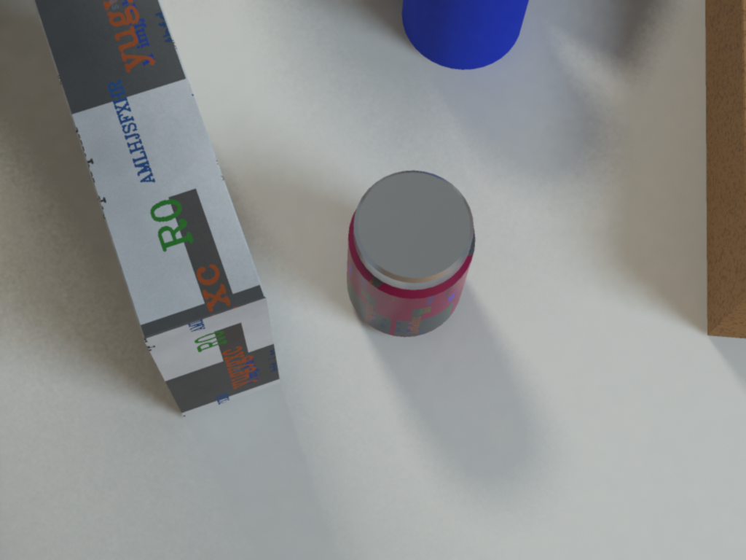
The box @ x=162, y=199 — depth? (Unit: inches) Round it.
23
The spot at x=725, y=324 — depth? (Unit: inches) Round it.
28
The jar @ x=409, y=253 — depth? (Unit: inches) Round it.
26
